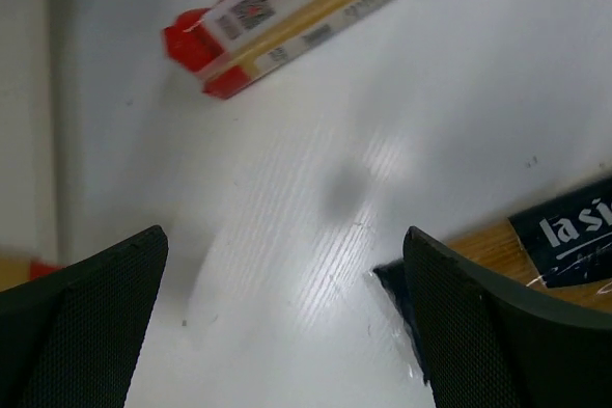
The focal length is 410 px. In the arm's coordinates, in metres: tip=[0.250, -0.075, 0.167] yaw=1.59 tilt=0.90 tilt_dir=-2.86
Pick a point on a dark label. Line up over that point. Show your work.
Dark label: pixel (574, 236)
Going straight down, the gripper lands at: (356, 206)
Error right in the picture ≈ 0.133 m
Error up in the picture ≈ -0.013 m
Picture right, in the arm's axes = (cos(yaw), sin(yaw)) = (cos(1.59), sin(1.59)) = (-0.019, 1.000)
Picture up, in the arm's axes = (-sin(yaw), cos(yaw)) = (-1.000, -0.019)
Move = error right × picture right + error up × picture up = 0.133 × (-0.019, 1.000) + (-0.013) × (-1.000, -0.019) = (0.010, 0.133) m
Goal = tip + move = (0.250, -0.075) + (0.010, 0.133) = (0.260, 0.058) m
Length of the move = √(0.010² + 0.133²) = 0.133 m
Already lined up (within 0.02 m)? 0.133 ≥ 0.02, so no
